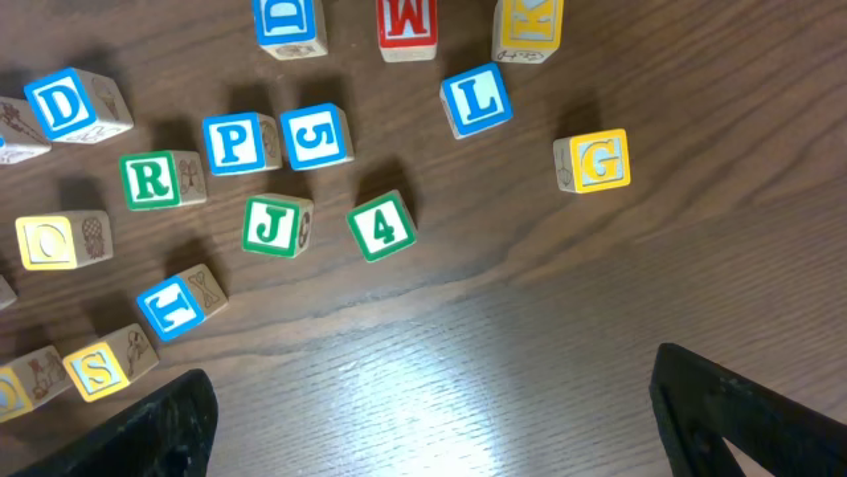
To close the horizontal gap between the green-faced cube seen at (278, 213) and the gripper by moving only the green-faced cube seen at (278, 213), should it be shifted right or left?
Right.
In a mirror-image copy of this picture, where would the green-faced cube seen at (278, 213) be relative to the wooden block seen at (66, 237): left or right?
Left.
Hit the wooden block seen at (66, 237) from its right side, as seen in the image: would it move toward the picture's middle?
No.
